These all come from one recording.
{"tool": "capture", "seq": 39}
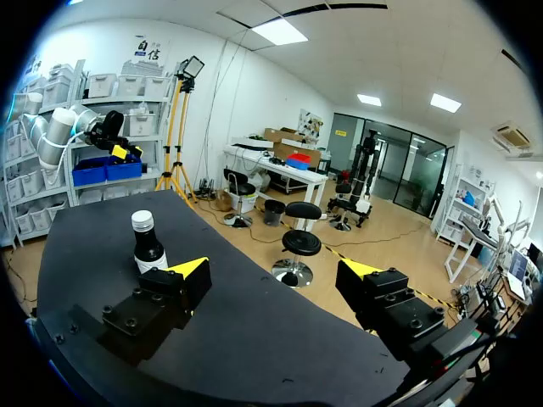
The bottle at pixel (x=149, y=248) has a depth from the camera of 0.8 feet.
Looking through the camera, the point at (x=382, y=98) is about 10.3 feet away.
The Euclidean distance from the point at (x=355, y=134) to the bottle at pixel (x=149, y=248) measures 19.6 feet.
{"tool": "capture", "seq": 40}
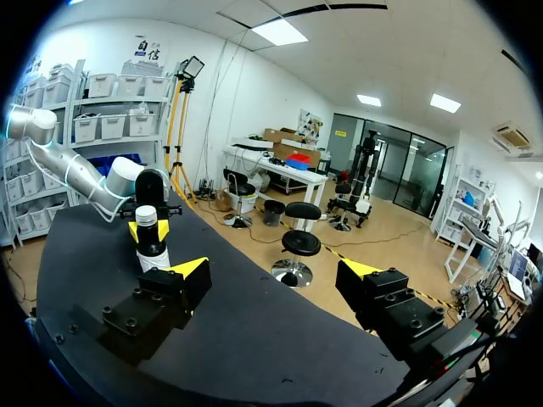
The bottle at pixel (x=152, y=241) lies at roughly 0.8 feet from the camera.
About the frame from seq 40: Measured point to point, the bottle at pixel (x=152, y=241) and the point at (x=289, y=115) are 13.1 feet apart.
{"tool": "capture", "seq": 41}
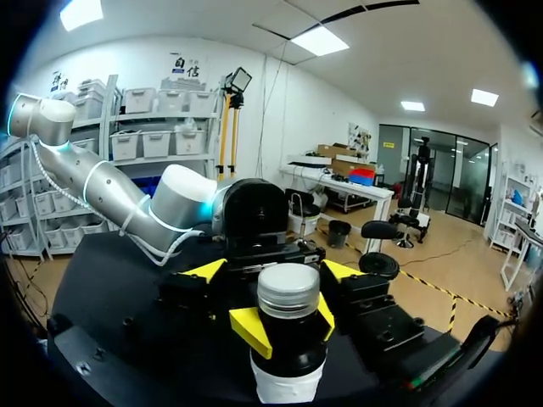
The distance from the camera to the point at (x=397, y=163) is 14.8 feet.
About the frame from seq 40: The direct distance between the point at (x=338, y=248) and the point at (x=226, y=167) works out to 6.8 feet.
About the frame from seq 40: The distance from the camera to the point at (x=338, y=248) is 6.6 feet.
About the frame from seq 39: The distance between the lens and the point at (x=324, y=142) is 18.0 feet.
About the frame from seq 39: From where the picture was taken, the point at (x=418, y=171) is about 12.9 feet away.
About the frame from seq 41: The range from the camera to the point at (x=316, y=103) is 9.6 feet.
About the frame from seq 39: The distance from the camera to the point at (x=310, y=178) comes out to 5.9 feet.
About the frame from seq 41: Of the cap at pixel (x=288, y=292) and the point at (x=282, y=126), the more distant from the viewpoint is the point at (x=282, y=126).
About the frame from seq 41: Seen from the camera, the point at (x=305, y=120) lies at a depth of 9.4 feet.
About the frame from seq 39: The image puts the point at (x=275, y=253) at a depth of 5.7 feet.
